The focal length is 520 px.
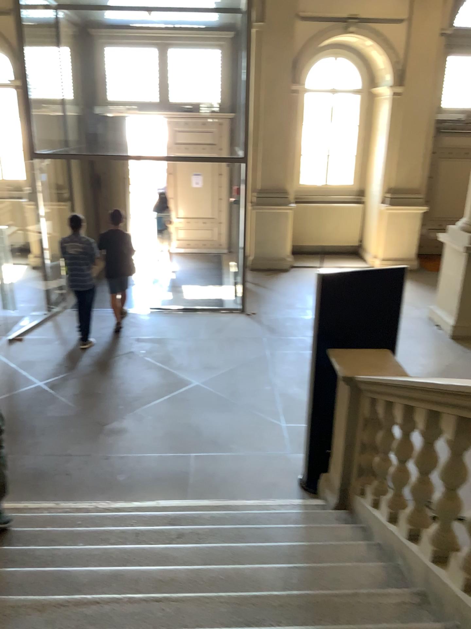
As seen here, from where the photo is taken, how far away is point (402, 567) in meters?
2.65

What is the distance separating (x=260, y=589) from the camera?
2383mm

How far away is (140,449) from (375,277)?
260 centimetres

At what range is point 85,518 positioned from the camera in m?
3.44

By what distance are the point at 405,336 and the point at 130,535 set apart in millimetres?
2468

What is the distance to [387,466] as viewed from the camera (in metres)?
3.17

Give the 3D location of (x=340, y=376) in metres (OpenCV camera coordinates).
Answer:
(0.72, 0.46, 3.56)

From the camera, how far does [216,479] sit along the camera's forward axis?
4.33 m

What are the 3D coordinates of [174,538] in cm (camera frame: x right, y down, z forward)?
(-36, 136, 311)

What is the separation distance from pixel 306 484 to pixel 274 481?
0.26m

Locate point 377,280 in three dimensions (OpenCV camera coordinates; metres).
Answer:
(1.06, -0.20, 3.87)

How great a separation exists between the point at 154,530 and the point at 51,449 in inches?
77.2

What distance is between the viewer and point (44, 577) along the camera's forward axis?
257 cm

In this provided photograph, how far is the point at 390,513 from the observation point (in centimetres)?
309

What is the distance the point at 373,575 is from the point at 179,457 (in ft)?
7.75

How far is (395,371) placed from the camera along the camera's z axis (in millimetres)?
3426

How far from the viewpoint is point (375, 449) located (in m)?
3.38
